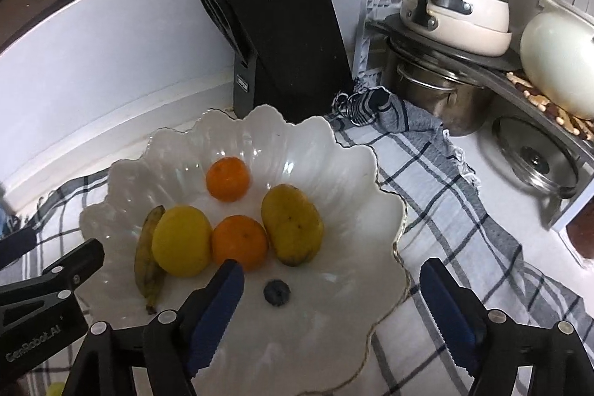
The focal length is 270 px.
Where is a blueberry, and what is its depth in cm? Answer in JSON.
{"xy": [277, 293], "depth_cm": 19.8}
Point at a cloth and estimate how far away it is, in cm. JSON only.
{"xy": [436, 203], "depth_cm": 28.0}
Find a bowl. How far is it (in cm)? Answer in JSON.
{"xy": [241, 133], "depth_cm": 27.1}
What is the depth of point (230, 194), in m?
0.252
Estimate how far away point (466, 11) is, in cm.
24.9
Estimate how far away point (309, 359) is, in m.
0.154
